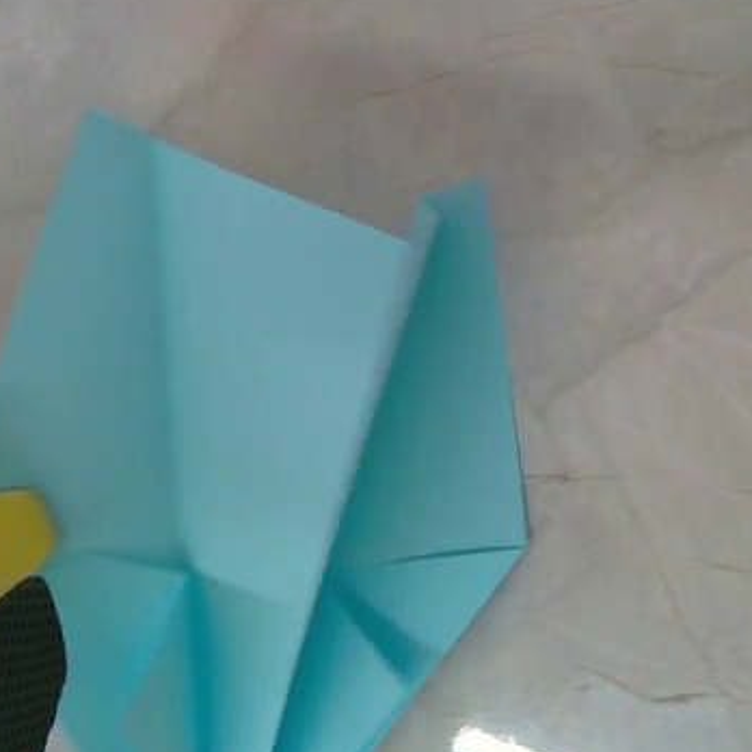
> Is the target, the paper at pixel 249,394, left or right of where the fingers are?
left
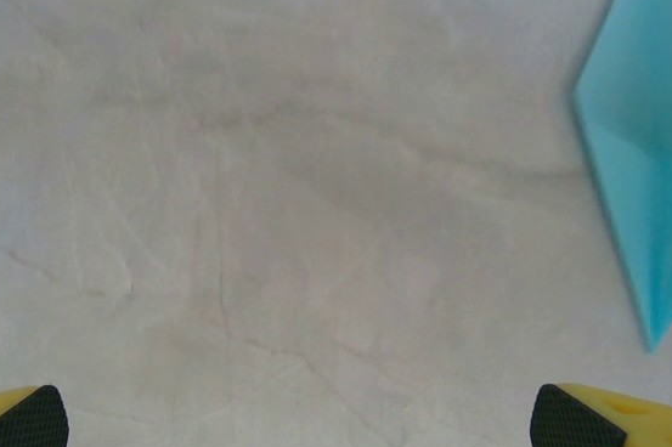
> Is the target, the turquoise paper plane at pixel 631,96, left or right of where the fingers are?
right
